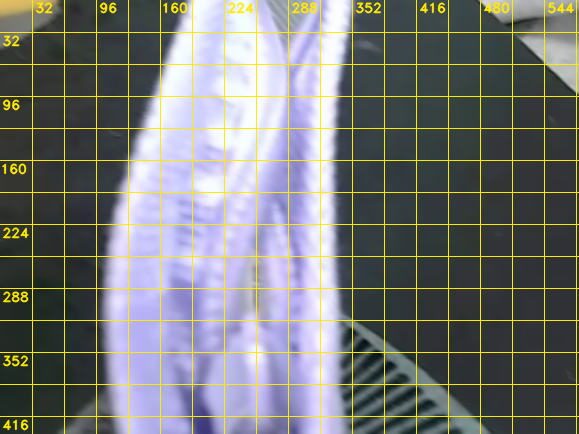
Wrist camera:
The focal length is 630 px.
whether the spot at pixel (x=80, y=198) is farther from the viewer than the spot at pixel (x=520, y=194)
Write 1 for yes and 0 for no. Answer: 0
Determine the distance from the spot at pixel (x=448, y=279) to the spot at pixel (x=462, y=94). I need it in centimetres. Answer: 12.7 cm
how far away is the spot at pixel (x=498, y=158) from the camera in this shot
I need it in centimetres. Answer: 37.0 cm
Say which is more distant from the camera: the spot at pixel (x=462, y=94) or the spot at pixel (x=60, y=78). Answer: The spot at pixel (x=462, y=94)
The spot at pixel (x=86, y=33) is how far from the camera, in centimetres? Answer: 32.7 cm
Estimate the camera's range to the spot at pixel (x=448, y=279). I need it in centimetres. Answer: 32.3 cm
